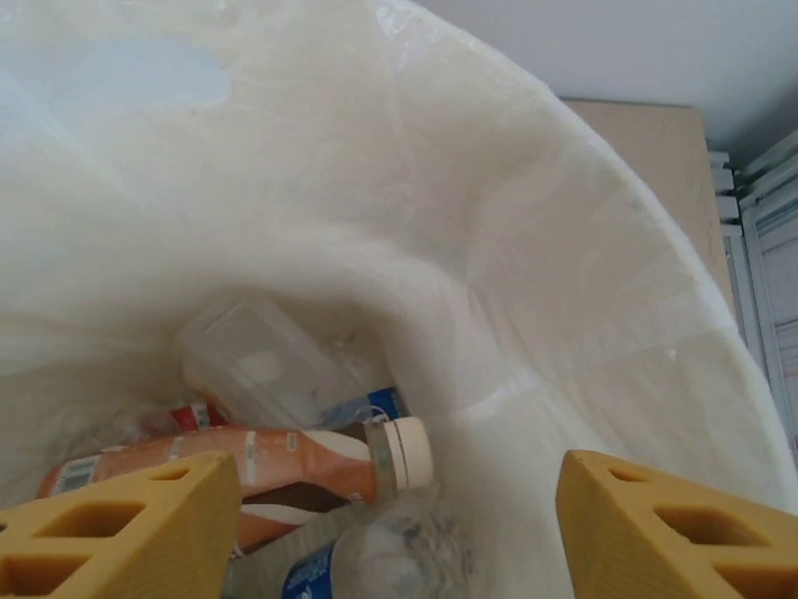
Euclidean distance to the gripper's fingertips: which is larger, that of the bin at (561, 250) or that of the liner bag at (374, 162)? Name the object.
liner bag
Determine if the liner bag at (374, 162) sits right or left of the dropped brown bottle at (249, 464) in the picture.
right
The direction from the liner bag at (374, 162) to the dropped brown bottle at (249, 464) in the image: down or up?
down
